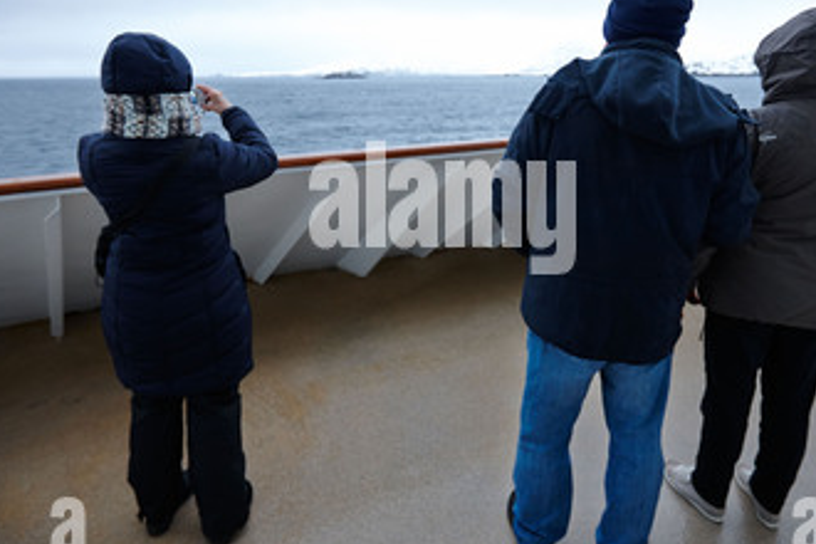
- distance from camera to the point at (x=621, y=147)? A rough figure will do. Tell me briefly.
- 1.6 metres, roughly.
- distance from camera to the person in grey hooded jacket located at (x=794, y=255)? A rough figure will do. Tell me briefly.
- 2.0 metres, roughly.
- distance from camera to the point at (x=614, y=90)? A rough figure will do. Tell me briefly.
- 1.6 metres, roughly.
